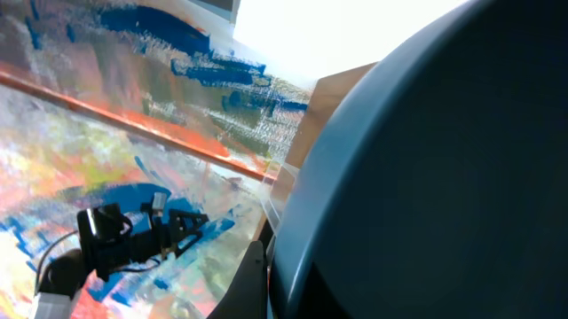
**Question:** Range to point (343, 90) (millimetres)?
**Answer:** roughly 841 millimetres

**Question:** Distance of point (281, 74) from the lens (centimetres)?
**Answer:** roughly 110.2 centimetres

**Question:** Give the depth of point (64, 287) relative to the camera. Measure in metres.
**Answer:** roughly 0.491 metres

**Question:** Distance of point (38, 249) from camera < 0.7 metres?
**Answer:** no

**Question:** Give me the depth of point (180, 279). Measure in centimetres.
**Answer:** roughly 114.7 centimetres

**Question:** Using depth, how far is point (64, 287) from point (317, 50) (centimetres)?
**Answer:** roughly 80.3 centimetres

